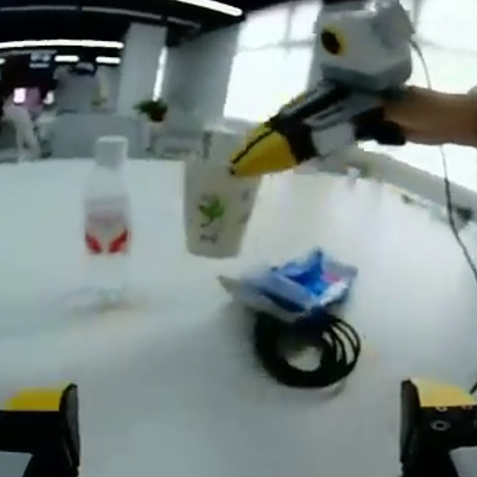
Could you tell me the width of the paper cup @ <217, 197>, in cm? roughly 5.6cm
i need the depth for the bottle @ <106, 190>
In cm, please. About 27.9cm.
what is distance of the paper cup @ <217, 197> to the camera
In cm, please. Estimated at 25.0cm.
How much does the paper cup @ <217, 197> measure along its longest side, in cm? around 8.0cm
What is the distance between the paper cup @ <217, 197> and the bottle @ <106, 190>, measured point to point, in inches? About 4.5in, straight-line.
